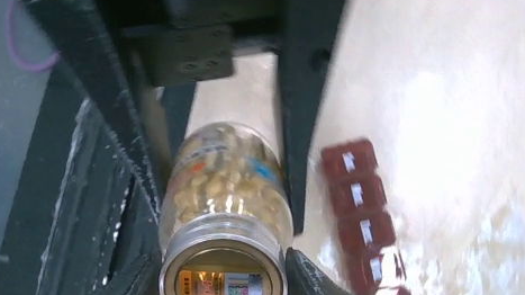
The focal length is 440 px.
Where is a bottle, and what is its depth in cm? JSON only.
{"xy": [226, 222], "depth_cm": 13.6}
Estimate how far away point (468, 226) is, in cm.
33.4
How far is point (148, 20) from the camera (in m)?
0.16
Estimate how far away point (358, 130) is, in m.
0.36
